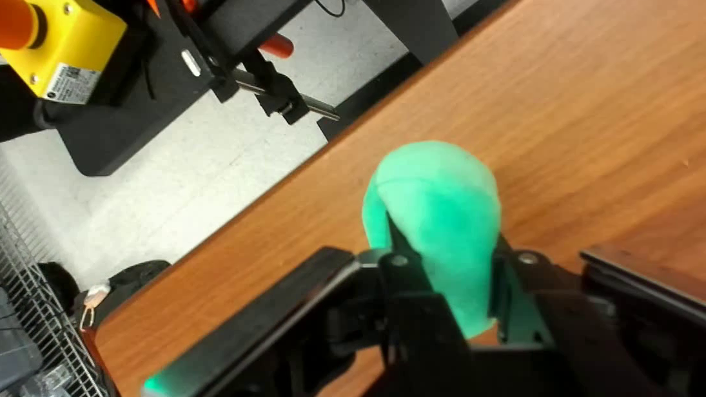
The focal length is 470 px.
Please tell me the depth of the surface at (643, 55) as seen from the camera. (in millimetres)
Around 222 millimetres.
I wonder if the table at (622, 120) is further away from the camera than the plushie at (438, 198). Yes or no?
Yes.
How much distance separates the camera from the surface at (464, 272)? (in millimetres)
Around 140 millimetres.
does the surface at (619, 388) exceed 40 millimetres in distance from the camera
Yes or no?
Yes.
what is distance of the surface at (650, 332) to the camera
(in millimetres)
Around 107 millimetres.
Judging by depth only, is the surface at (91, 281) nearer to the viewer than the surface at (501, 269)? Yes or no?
No.
